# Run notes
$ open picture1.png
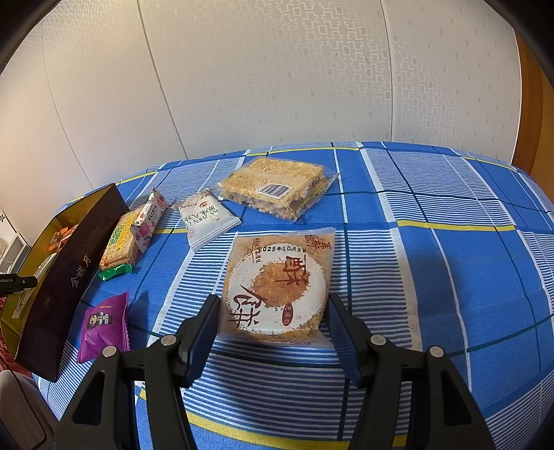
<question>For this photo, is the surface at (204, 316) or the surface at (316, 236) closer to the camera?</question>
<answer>surface at (204, 316)</answer>
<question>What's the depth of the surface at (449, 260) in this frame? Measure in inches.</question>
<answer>4.7</answer>
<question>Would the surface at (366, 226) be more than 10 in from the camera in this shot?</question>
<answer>No.</answer>
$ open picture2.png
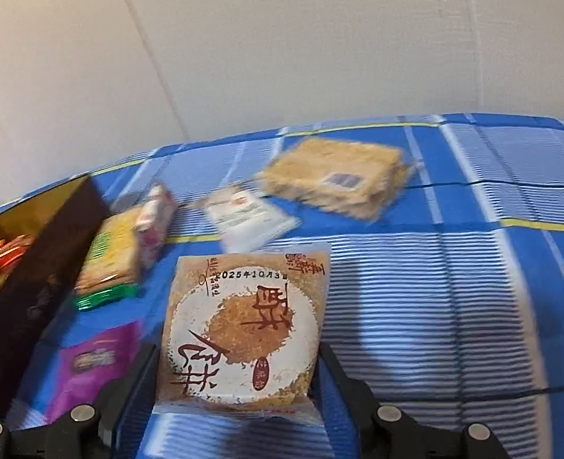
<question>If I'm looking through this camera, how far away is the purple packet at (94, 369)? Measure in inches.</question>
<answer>4.9</answer>
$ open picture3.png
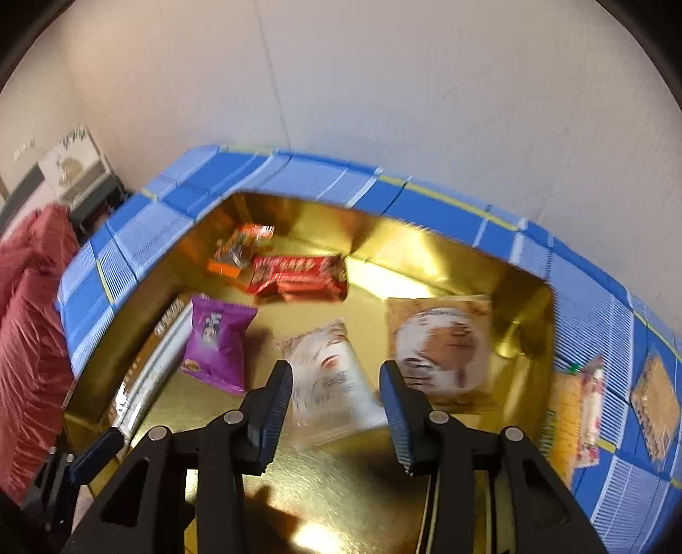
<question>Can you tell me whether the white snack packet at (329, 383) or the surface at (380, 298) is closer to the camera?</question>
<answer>white snack packet at (329, 383)</answer>
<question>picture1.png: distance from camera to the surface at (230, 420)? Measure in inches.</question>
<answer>3.3</answer>
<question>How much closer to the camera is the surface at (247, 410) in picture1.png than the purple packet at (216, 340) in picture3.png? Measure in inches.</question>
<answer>2.7</answer>
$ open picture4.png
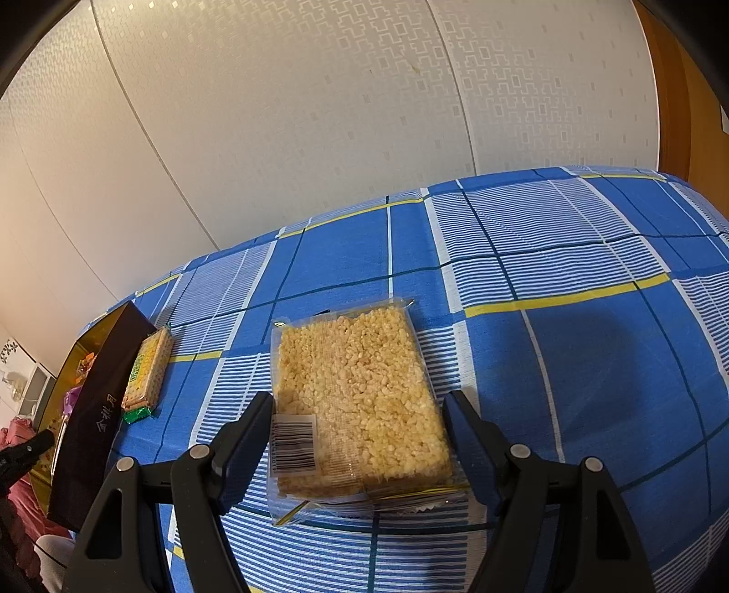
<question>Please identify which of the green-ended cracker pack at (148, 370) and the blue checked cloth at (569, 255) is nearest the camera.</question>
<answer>blue checked cloth</answer>
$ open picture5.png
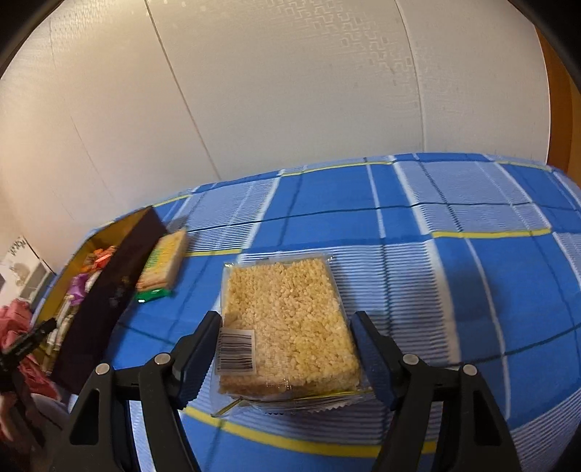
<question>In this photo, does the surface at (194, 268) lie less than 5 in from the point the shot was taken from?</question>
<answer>No.</answer>
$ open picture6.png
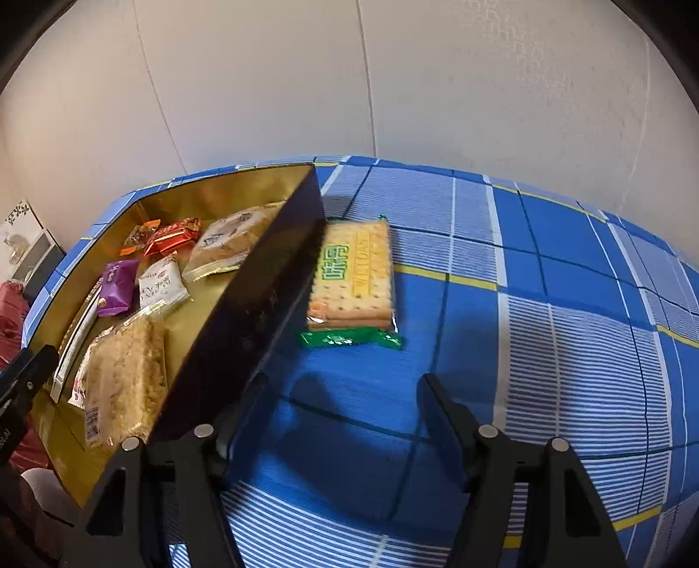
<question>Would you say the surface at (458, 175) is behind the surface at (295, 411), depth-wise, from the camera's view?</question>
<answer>Yes.</answer>
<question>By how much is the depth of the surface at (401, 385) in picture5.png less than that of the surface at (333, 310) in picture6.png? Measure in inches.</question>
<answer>3.5</answer>
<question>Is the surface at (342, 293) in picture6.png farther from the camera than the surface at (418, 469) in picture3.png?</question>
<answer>Yes.</answer>
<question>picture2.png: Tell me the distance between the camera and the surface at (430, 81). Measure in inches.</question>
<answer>12.9</answer>
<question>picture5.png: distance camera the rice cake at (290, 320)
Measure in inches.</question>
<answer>4.5</answer>
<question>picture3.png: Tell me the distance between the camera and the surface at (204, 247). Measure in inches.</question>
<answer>8.4</answer>
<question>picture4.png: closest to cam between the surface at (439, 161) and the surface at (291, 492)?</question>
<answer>surface at (291, 492)</answer>
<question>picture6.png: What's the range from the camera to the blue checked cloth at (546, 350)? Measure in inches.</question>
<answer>5.1</answer>
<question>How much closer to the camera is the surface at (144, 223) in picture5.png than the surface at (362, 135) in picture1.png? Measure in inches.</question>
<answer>2.0</answer>
